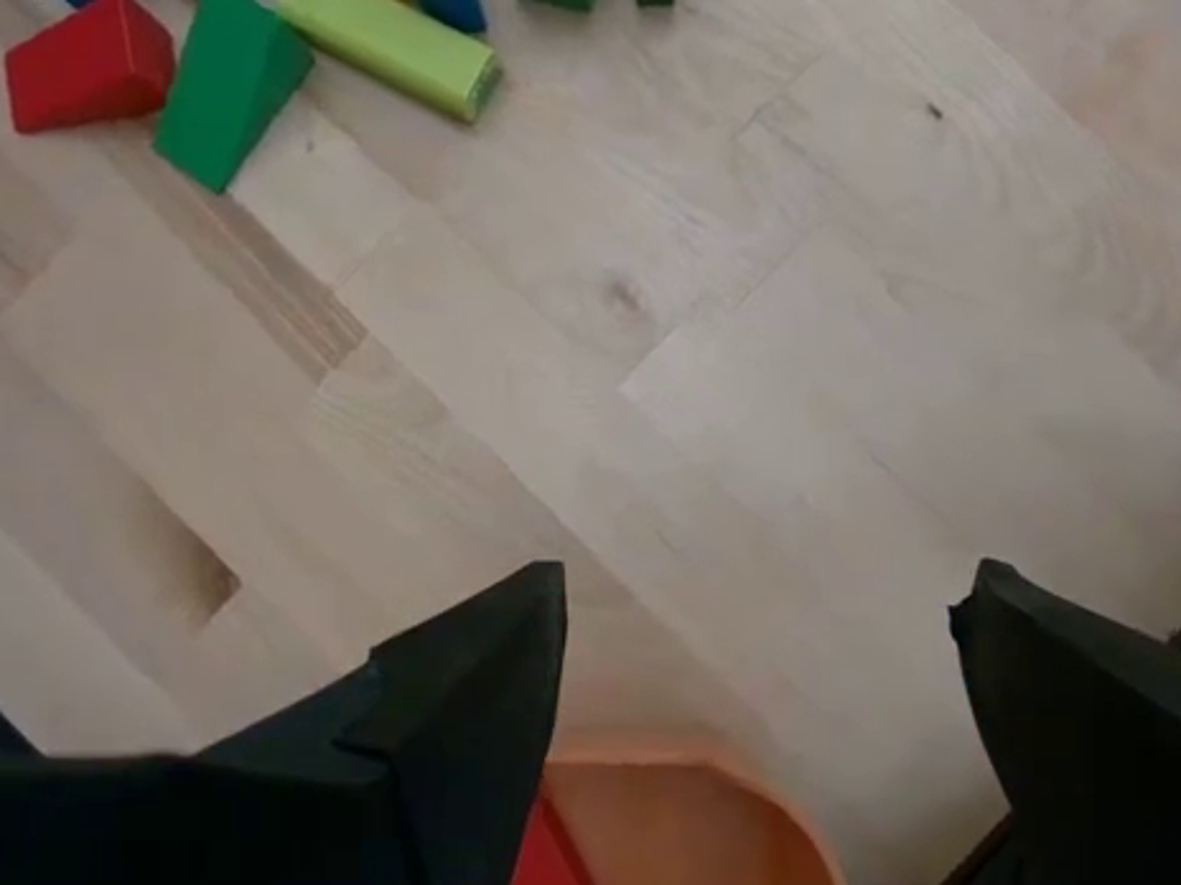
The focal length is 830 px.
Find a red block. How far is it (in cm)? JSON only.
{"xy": [90, 69], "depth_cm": 27.7}
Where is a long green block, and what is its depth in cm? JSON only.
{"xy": [248, 59], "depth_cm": 27.9}
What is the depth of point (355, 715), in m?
0.063
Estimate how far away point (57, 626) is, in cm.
28.9
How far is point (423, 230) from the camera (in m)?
0.295
